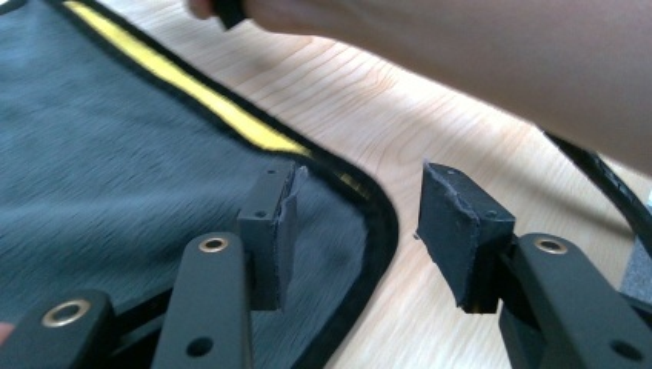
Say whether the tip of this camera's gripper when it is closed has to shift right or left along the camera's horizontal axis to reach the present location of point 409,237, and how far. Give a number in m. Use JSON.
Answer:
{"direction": "right", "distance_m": 0.034}

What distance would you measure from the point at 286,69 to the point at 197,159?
0.317ft

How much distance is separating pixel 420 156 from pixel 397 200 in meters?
0.040

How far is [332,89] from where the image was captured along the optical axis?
23.1 centimetres

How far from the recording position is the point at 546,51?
14.3 cm

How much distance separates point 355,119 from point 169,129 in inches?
4.45

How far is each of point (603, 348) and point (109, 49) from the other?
0.277m

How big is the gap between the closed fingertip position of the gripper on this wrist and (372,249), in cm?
6.0

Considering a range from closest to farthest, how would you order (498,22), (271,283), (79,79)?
(271,283), (498,22), (79,79)

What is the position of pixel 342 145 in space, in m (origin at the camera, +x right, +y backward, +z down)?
(0.011, -0.202, -0.023)

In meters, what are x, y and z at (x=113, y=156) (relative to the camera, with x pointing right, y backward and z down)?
(-0.111, -0.174, -0.015)

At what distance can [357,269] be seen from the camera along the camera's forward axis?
6.19 inches

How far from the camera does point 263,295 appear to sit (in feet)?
0.257

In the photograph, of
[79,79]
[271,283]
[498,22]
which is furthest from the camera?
[79,79]

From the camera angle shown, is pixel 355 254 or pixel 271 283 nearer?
pixel 271 283

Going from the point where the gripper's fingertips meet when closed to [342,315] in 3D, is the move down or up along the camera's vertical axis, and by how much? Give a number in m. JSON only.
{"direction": "down", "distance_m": 0.051}

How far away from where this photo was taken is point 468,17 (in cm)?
15.0

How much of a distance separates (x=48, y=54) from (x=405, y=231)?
0.807 ft

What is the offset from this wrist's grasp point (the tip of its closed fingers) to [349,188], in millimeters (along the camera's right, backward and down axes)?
(3, -71, -4)

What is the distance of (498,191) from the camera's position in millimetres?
199

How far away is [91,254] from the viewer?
0.144 meters

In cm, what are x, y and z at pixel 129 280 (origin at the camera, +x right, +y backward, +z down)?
(-8.1, -13.8, 4.1)

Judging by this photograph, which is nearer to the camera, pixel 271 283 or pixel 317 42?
pixel 271 283

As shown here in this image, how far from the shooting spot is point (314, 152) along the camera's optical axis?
0.195m

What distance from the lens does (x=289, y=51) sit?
9.79 inches

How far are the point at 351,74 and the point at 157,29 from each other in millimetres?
146

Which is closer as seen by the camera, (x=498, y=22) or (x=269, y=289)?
(x=269, y=289)
